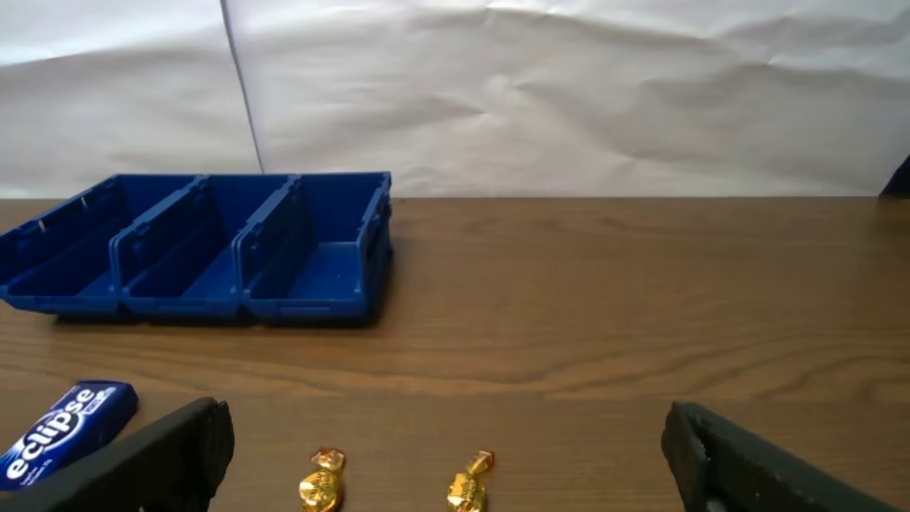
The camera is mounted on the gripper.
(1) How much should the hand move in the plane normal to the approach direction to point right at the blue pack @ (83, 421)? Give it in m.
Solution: 0.219 m left and 0.137 m down.
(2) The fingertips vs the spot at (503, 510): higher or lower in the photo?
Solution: Higher.
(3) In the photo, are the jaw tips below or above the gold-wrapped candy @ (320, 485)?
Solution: Above.
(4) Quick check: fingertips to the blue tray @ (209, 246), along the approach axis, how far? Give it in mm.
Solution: 333 mm.
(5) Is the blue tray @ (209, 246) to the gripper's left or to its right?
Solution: Left.
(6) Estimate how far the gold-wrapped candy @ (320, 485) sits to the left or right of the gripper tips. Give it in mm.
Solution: 76 mm left.
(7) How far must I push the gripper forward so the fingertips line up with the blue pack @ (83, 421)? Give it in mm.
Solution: 116 mm.
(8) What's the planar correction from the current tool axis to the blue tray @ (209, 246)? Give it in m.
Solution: 0.247 m left and 0.132 m down.
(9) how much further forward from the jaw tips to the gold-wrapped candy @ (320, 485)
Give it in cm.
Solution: 9.5 cm.
